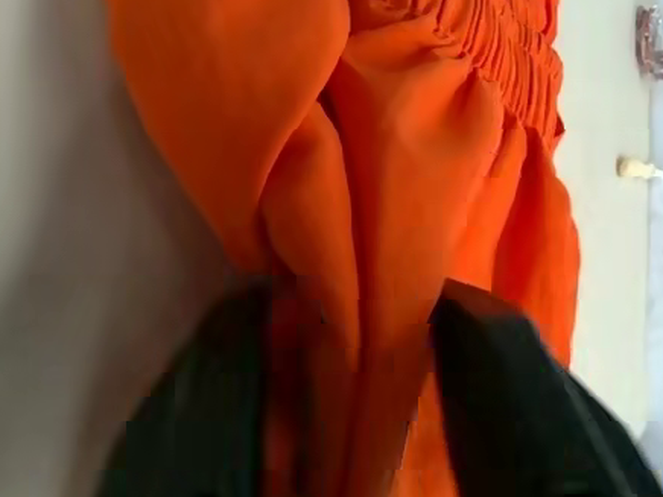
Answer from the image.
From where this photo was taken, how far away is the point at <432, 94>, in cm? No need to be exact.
10 cm
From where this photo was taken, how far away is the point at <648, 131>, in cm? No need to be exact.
56 cm
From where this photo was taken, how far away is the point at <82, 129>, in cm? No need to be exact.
9 cm
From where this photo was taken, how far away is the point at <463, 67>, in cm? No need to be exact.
11 cm
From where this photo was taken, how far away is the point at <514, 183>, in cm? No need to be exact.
14 cm
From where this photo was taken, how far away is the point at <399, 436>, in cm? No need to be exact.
8 cm
